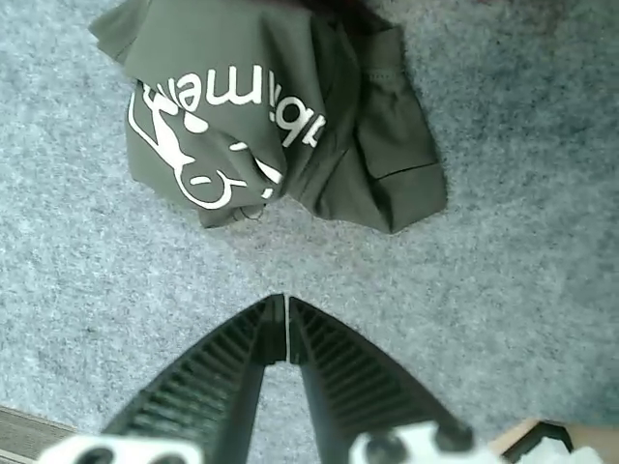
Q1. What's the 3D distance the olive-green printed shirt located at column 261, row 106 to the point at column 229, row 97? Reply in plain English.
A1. A string stretched from the olive-green printed shirt located at column 261, row 106 to the point at column 229, row 97 would measure 1.2 centimetres.

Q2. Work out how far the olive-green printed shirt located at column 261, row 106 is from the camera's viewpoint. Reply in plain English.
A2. Along the camera's viewing axis, the olive-green printed shirt located at column 261, row 106 is 14.8 centimetres out.

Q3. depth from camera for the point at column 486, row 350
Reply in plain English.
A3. From the look of it, the point at column 486, row 350 is 23.7 centimetres from the camera.

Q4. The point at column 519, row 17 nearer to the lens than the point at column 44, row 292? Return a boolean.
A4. true

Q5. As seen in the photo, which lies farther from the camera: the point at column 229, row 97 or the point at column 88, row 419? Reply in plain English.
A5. Of the point at column 229, row 97 and the point at column 88, row 419, the one sitting further away is the point at column 88, row 419.

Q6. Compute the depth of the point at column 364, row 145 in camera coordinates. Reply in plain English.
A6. From where the picture was taken, the point at column 364, row 145 is about 21.9 centimetres away.

